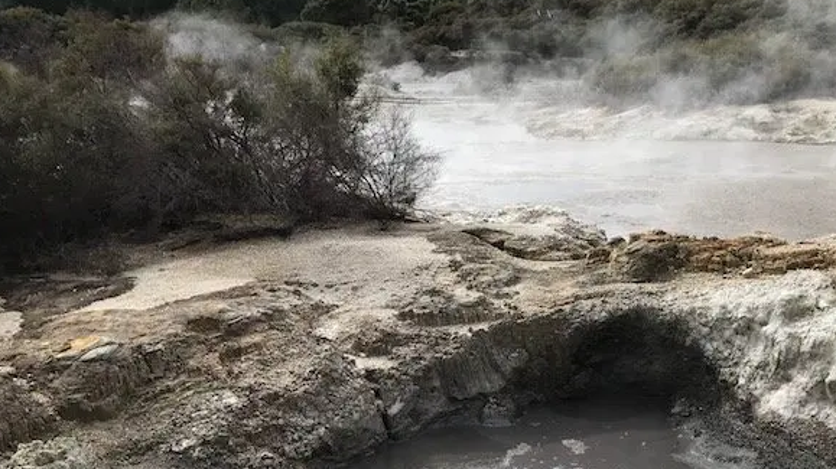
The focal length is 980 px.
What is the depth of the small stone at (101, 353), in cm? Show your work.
Endpoints: (77, 360), (120, 346)
Physical size ≈ 38.8 cm
Size in the image = sqrt((120 - 77)^2 + (360 - 346)^2) = 45 px
Depth = focal length * physical size / size in the image = 980 * 38.8 / 45 = 845.0 cm
